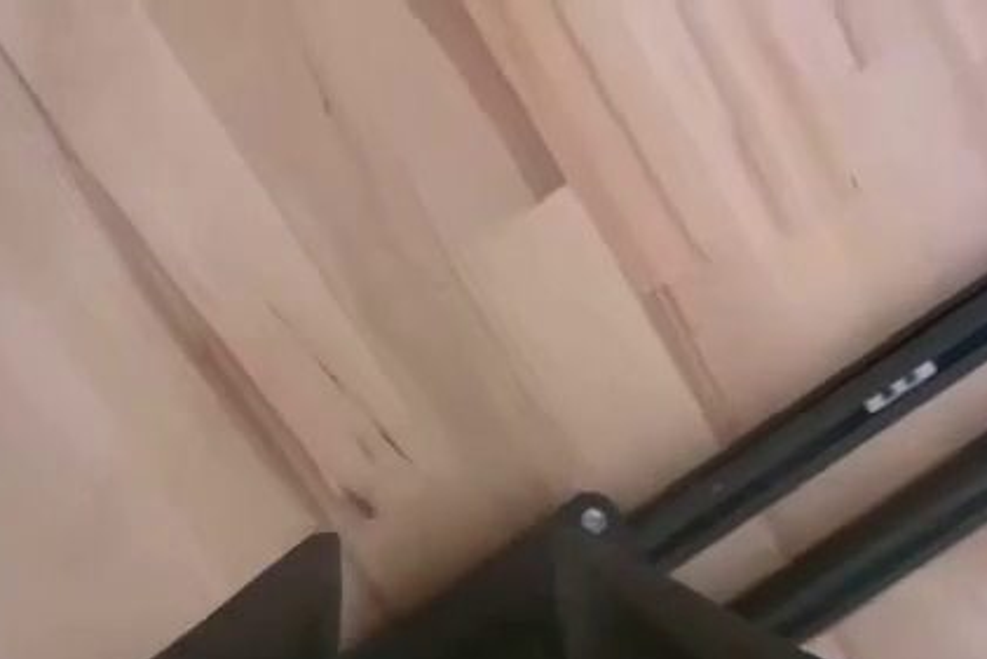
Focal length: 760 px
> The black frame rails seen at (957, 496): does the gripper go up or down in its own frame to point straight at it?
down
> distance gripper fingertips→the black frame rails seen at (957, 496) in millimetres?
263
